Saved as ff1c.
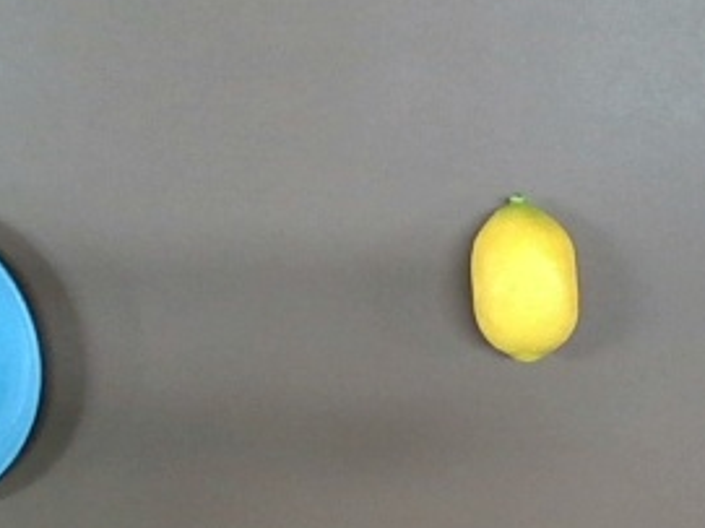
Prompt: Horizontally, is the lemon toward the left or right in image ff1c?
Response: right

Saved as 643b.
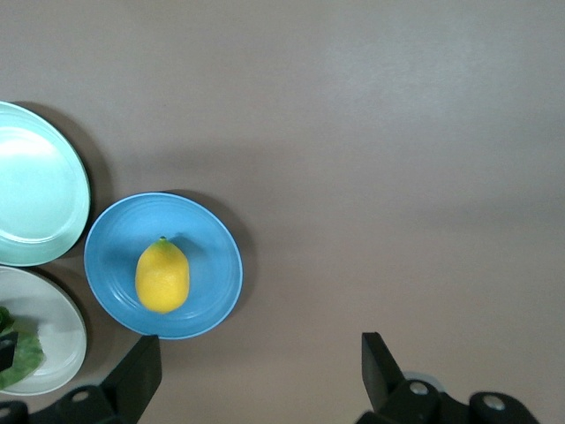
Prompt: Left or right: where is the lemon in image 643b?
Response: left

